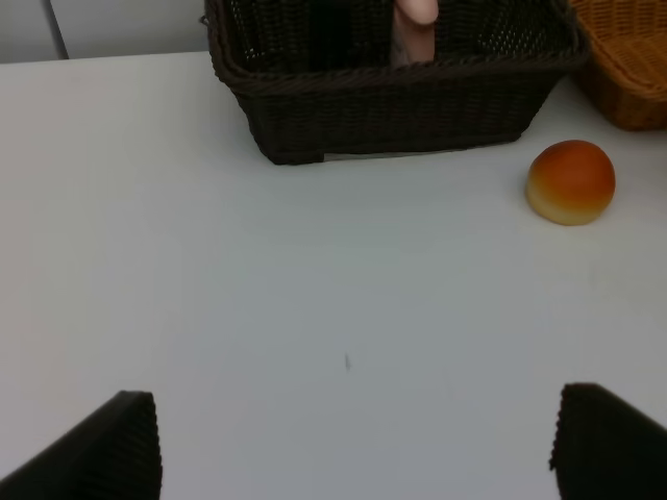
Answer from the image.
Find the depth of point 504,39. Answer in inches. 24.5 inches.
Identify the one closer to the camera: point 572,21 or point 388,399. Point 388,399.
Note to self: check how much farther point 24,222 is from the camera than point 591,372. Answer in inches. 2.7 inches.
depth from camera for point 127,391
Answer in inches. 16.0 inches.
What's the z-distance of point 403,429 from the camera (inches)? 15.6 inches.
